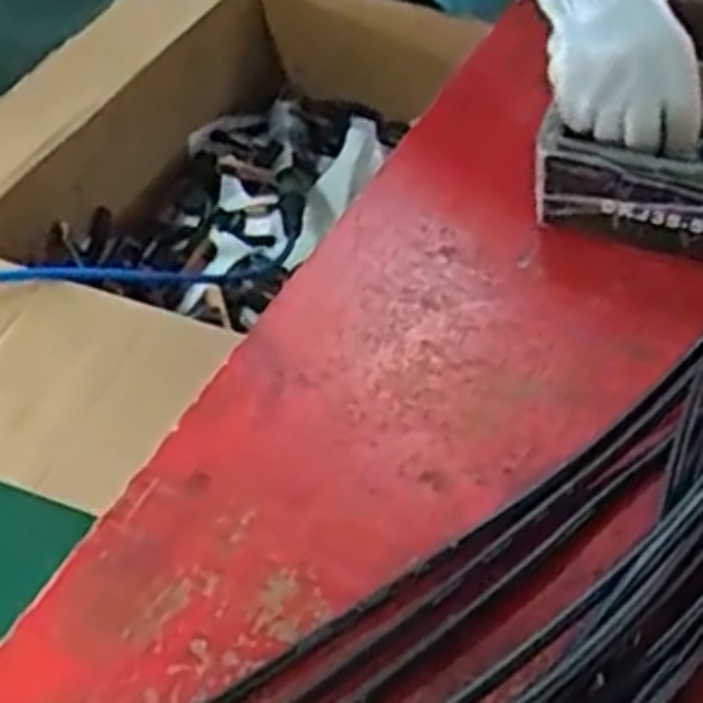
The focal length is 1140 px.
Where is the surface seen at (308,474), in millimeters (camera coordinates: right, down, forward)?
(-26, 74, 680)

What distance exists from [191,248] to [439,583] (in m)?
0.64

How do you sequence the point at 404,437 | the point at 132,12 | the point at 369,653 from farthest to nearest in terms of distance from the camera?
the point at 132,12, the point at 404,437, the point at 369,653

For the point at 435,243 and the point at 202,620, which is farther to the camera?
the point at 435,243

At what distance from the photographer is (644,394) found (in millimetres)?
697

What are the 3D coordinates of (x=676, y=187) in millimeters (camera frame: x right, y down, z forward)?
(213, -108, 742)

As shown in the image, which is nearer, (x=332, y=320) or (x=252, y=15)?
(x=332, y=320)

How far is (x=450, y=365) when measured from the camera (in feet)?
2.38

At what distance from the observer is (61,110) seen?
127.9cm

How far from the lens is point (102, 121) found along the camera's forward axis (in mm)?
1250

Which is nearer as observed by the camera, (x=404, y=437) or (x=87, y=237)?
(x=404, y=437)

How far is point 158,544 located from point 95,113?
0.71 m

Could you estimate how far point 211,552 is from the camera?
2.109 ft

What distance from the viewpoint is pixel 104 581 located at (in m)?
0.64

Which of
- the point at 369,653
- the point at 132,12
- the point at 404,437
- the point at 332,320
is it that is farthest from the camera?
the point at 132,12

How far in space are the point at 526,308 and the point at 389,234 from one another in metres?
0.12

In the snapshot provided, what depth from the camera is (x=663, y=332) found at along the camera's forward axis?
0.73 metres

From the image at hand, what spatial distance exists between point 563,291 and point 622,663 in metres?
0.30

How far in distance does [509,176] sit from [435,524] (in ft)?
0.96

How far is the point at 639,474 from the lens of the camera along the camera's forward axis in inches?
25.34

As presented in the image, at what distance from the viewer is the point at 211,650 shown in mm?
598

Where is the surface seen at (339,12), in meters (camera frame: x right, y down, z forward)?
(-0.012, -0.358, 1.223)

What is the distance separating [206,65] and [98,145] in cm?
14.3
